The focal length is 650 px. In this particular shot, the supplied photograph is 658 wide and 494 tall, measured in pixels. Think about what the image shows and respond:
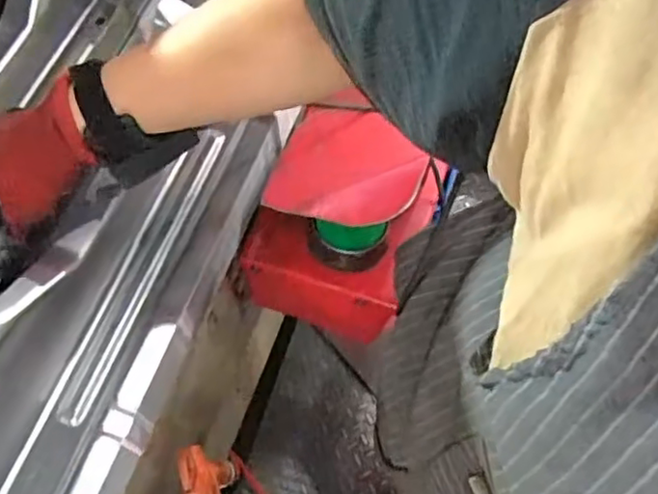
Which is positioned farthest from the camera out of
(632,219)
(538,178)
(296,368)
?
(296,368)

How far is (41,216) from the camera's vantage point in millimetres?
463

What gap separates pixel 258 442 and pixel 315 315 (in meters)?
0.690

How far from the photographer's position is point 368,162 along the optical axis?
554 mm

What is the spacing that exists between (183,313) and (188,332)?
0.022 meters

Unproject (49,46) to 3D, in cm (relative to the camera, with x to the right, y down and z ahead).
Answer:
(-25.4, -18.2, 59.2)

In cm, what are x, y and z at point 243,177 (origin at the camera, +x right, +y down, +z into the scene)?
(-7.1, -5.8, 54.4)

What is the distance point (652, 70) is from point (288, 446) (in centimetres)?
116.6

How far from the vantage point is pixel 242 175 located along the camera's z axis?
1.787 ft

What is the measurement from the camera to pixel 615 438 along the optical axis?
0.221 meters

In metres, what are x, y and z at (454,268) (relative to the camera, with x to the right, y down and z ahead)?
(0.088, 0.015, 0.456)

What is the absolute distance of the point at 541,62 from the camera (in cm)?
21.9

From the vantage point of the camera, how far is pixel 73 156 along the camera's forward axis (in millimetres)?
439

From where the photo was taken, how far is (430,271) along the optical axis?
0.463 meters

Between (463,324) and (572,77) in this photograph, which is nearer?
(572,77)

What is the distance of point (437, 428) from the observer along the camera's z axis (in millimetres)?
431

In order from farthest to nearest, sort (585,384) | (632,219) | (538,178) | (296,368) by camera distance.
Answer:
(296,368) > (538,178) > (585,384) > (632,219)

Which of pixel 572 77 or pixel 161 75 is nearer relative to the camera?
pixel 572 77

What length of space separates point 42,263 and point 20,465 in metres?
0.143

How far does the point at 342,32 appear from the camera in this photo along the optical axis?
337 mm

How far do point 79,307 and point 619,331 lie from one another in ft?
1.463

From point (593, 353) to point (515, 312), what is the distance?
67 mm
